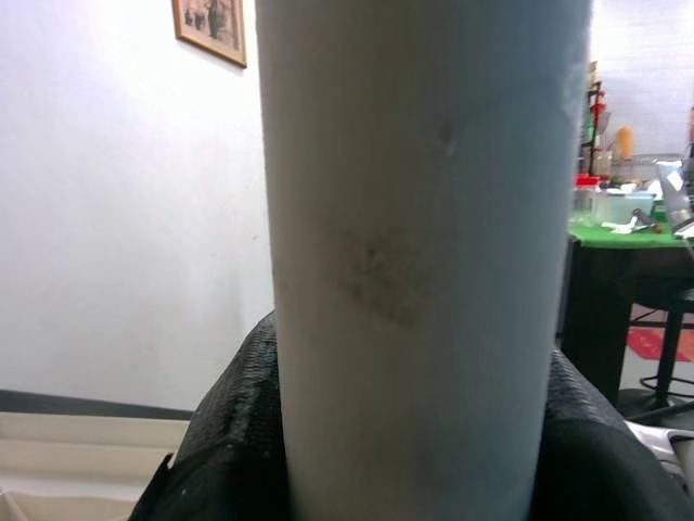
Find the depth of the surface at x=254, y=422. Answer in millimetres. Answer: 61 mm.
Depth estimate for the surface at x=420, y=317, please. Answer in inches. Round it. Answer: 2 in.
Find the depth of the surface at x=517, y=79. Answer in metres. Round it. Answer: 0.05 m.
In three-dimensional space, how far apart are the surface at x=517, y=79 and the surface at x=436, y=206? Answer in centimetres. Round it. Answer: 2 cm.
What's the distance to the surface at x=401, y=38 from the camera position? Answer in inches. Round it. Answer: 2 in.
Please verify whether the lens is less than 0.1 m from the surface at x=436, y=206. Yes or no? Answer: Yes.
